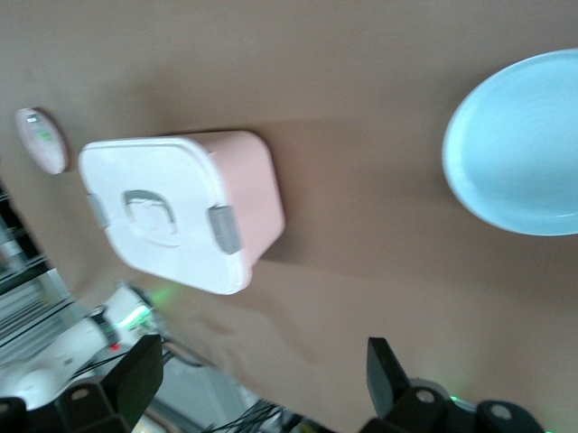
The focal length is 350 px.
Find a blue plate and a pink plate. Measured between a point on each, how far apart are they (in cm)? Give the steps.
Blue plate: at (520, 145), depth ~ 35.8 cm
Pink plate: at (40, 139), depth ~ 95.5 cm
Offset in the image plane ~ 94.1 cm
Depth offset = 95.5 - 35.8 = 59.7 cm
Distance = sqrt(offset in the image plane**2 + depth offset**2) = sqrt(94.1**2 + 59.7**2) = 111.4 cm
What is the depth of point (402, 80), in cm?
39.7
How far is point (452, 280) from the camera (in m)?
0.479
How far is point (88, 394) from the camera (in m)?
0.105
